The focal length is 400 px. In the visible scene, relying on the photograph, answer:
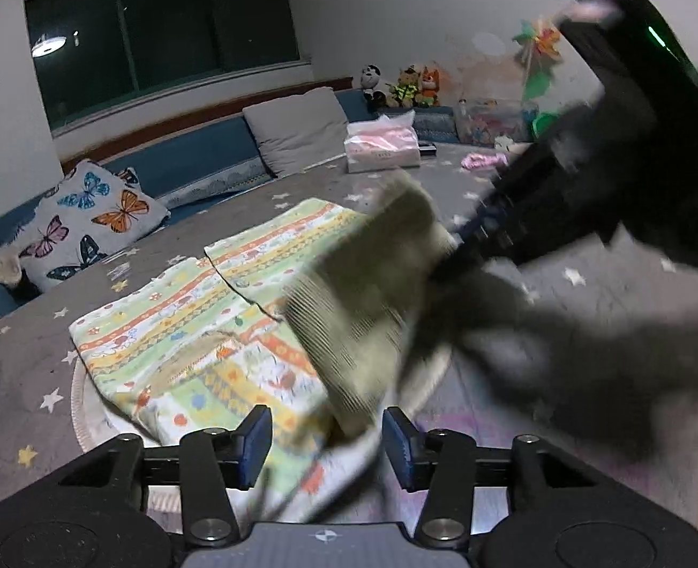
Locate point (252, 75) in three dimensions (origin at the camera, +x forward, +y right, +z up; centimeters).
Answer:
(256.1, -67.6, 152.4)

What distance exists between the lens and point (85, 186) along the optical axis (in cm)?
134.1

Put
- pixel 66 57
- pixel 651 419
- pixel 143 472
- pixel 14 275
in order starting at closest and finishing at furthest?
pixel 143 472 → pixel 651 419 → pixel 14 275 → pixel 66 57

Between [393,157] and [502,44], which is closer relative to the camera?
[393,157]

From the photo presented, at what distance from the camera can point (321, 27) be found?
2.64m

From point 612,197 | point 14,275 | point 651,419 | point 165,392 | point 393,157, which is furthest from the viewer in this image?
point 14,275

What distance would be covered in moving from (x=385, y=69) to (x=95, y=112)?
190.7 cm

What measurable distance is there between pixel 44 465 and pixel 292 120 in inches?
82.08

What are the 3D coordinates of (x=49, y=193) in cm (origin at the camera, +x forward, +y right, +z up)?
(129.1, -122.9, 40.7)

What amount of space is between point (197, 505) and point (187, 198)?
6.407 feet

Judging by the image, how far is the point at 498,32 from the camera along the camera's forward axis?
1779mm

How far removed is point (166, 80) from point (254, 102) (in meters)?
0.67

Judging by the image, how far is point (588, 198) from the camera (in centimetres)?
14.6

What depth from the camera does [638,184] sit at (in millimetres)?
146

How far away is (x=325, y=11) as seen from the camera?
253.9 centimetres

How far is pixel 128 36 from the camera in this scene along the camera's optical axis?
6.597ft

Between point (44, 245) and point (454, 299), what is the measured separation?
4.896 feet

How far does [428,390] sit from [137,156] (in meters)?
1.88

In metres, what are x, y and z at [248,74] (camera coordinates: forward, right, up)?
(2.546, -0.696, 1.527)

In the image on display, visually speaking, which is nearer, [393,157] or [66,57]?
[393,157]

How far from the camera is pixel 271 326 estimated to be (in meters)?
0.30

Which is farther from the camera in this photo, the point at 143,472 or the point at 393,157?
the point at 393,157

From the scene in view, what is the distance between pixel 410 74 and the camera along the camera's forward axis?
7.548ft
